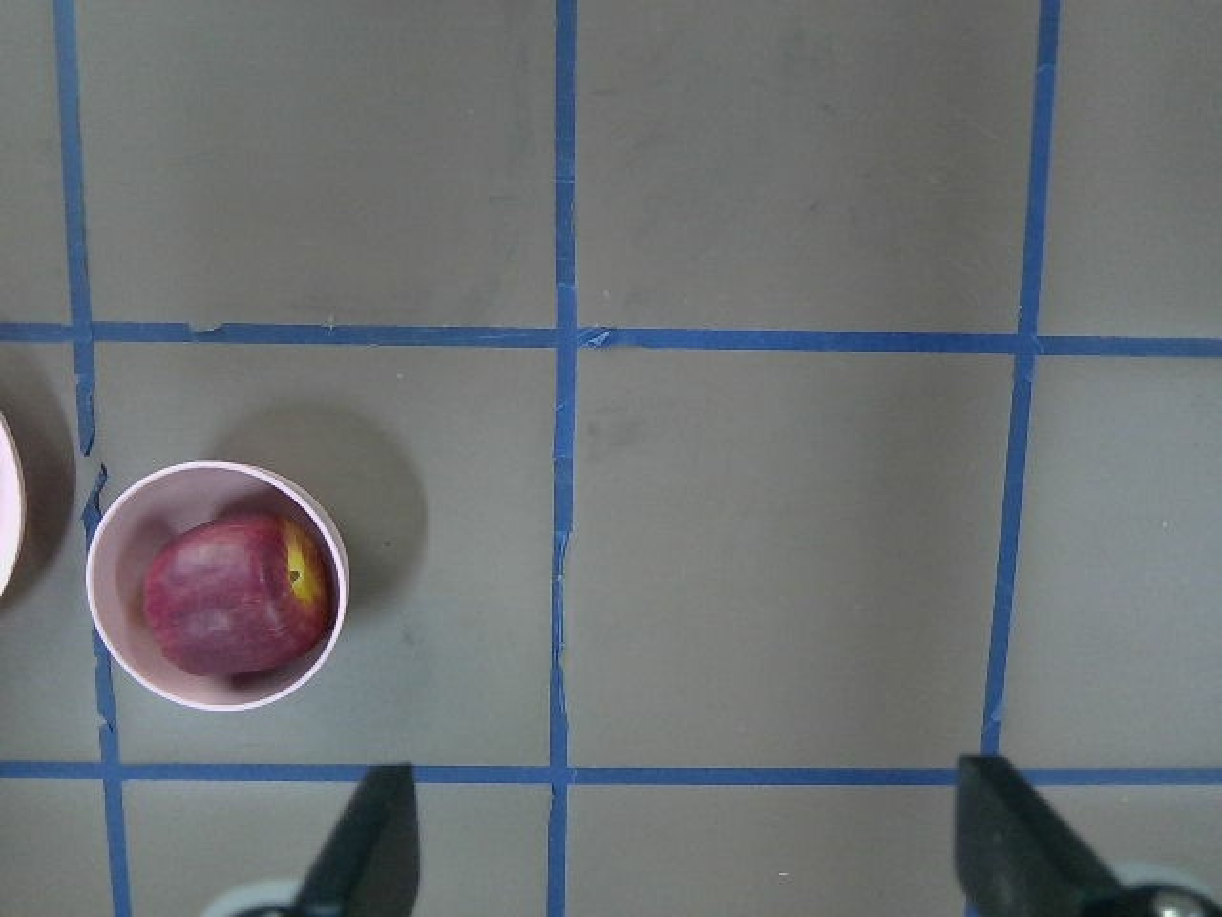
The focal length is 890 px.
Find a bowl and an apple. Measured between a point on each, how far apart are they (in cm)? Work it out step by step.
Bowl: pixel (117, 652), depth ≈ 41.1 cm
Apple: pixel (224, 591), depth ≈ 39.0 cm
Gap in the image plane ≈ 6.7 cm
Depth gap = 41.1 − 39.0 = 2.1 cm
Straight-line distance = √(gap in the image plane² + depth gap²) = √(6.7² + 2.1²) = 7.0 cm
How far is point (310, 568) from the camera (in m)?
0.415
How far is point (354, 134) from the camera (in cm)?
42.9
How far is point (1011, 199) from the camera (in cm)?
43.9
